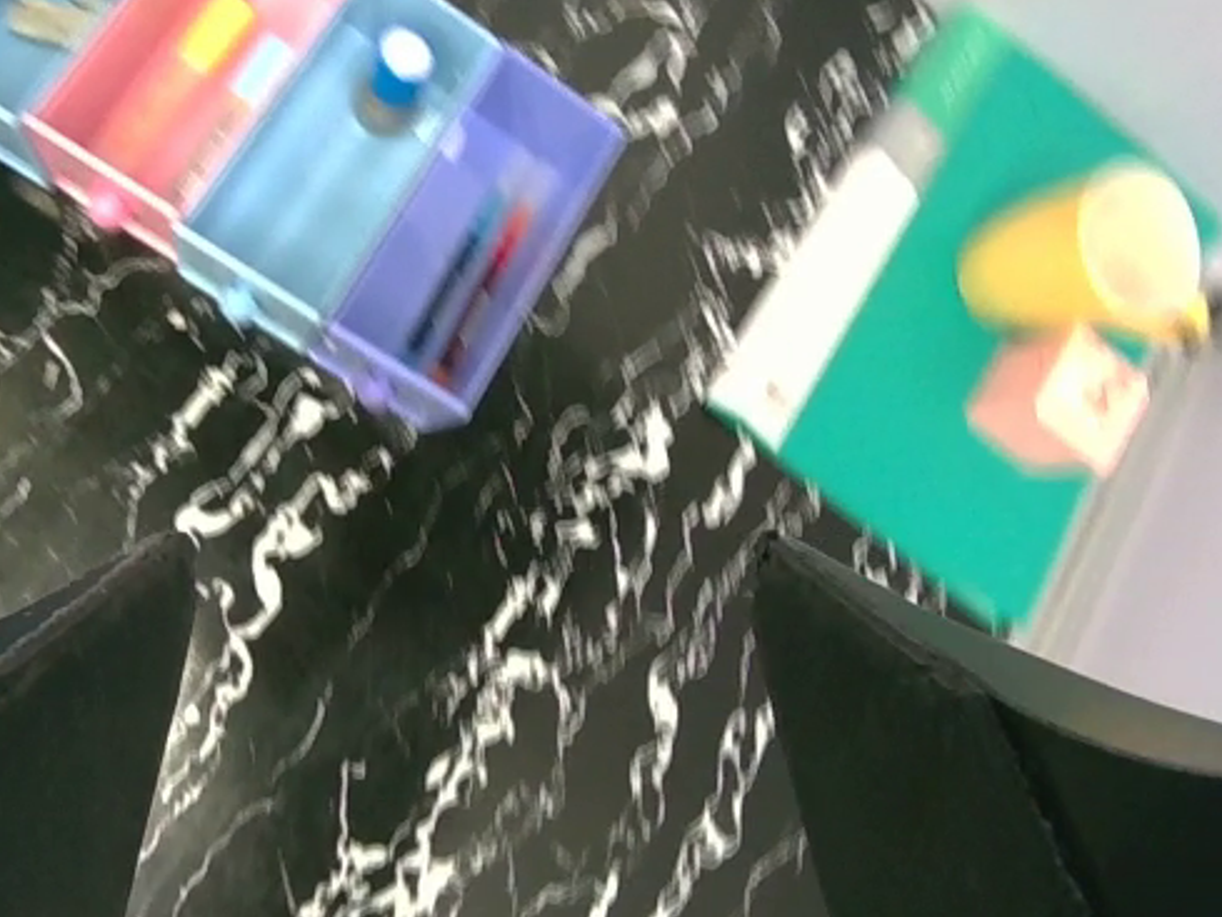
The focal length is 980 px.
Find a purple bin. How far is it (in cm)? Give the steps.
Pixel: (526, 123)
Edge pixels: (374, 409), (571, 93)
Size in the image = √((571 - 374)² + (409 - 93)²) = 372 px
True size ≈ 18.2 cm
Distance = focal length · true size / size in the image = 980 · 18.2 / 372 = 47.9 cm
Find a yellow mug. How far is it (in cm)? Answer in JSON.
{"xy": [1103, 248], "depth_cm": 54.8}
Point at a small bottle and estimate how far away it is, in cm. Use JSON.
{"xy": [403, 66], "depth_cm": 46.0}
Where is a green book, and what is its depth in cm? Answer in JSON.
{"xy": [858, 361], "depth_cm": 57.9}
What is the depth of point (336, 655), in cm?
49.1
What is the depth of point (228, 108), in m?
0.497
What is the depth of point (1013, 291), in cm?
57.2
